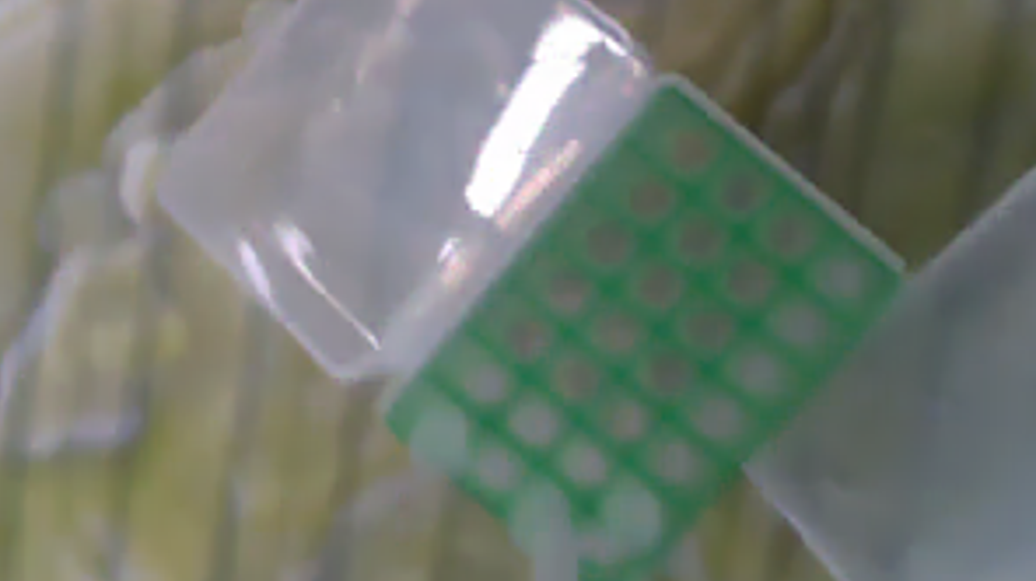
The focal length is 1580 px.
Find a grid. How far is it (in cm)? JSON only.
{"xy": [698, 288], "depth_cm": 41.7}
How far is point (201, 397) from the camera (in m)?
0.565
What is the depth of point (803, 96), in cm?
54.2
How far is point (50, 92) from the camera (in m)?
0.552
